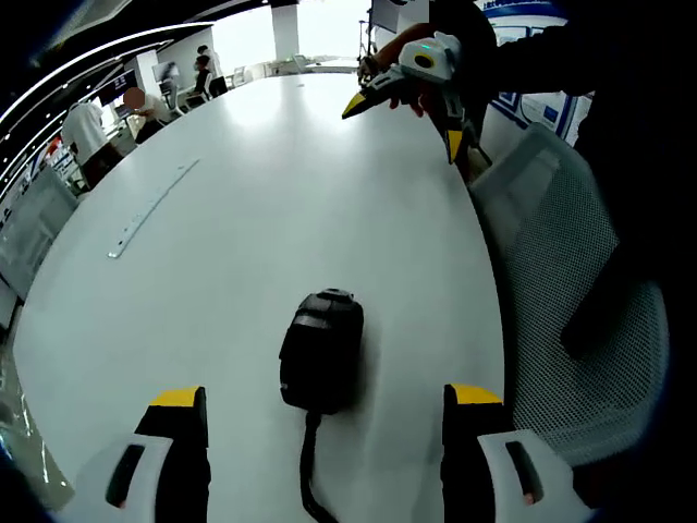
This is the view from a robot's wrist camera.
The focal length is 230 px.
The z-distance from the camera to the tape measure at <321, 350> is 12.3 centimetres.
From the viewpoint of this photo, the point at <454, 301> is 23.1 centimetres away.
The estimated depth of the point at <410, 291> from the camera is 23.8 centimetres.
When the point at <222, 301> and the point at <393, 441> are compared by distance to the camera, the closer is the point at <393, 441>.
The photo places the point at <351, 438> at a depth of 16.1 centimetres.
